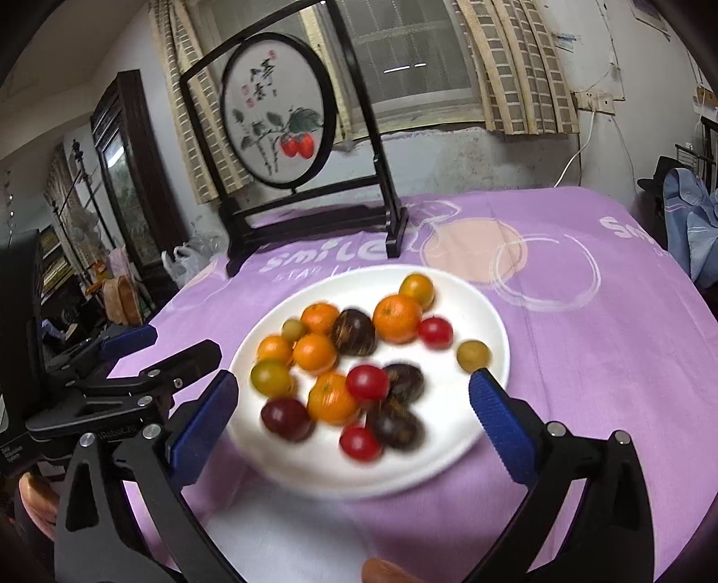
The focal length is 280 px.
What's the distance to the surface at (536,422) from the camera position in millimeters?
Roughly 67 mm.
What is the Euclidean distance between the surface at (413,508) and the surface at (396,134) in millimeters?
Roughly 1060 mm.
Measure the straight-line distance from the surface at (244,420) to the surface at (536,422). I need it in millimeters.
Roughly 217 mm.
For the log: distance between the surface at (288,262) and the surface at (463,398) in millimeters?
Roughly 380 mm.
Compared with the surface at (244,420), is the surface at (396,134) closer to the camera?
No.
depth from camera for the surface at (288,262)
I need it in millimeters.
Roughly 481 mm.
